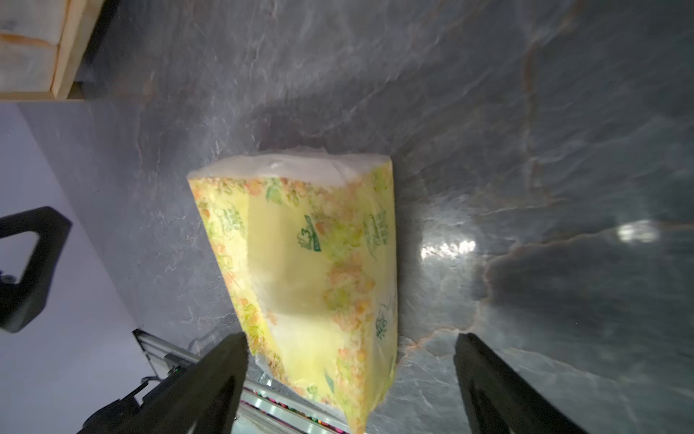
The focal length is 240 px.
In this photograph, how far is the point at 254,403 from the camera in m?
0.30

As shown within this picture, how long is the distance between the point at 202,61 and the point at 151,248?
26.0cm

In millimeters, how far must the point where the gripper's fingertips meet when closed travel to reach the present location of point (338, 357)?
11

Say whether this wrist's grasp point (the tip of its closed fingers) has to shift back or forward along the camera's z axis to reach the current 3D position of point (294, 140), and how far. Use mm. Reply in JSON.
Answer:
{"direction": "forward", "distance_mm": 42}

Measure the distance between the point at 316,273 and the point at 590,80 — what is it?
0.10 meters

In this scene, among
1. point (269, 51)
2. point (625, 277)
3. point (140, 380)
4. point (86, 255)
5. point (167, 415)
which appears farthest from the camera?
point (140, 380)

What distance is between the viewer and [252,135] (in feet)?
0.50

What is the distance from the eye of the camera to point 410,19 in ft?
0.30

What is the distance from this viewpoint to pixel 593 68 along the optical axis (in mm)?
71

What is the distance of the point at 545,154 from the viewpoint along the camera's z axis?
0.271 ft

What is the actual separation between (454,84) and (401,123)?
0.92 inches

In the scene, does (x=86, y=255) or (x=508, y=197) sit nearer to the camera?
(x=508, y=197)

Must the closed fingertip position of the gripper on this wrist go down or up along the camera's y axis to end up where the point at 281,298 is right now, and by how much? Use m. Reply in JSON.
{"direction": "up", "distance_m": 0.018}

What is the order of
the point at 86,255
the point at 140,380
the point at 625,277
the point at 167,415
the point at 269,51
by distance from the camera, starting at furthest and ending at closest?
the point at 140,380
the point at 86,255
the point at 269,51
the point at 625,277
the point at 167,415

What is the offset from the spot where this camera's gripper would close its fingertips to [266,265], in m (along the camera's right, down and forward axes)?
(-0.038, -0.031, 0.005)

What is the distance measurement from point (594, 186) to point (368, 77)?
8.9 cm

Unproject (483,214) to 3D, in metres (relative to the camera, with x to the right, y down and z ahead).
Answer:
(0.055, 0.001, 0.098)

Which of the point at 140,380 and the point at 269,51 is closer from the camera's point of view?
the point at 269,51

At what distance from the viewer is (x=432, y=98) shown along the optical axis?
95 millimetres

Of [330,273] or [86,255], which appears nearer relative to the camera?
[330,273]

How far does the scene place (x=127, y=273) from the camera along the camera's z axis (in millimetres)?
421

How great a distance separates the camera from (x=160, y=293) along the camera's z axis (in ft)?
1.17

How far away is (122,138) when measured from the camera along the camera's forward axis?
0.830 ft

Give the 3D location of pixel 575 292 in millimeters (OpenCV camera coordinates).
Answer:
(85, 28, 90)

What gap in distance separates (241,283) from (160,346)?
1.697ft

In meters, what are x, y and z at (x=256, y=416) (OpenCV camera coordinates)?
(-0.115, 0.240, 0.307)

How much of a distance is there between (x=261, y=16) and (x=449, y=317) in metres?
0.17
